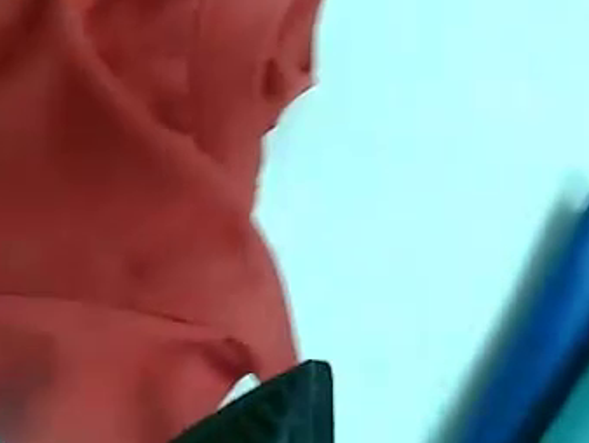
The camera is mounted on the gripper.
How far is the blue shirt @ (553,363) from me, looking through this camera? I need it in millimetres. 221 millimetres
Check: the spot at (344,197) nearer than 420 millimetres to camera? yes
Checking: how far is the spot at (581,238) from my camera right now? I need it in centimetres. 23 centimetres
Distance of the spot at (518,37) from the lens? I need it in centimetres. 24 centimetres
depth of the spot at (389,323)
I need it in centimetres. 24 centimetres
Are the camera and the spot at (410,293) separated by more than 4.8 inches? yes
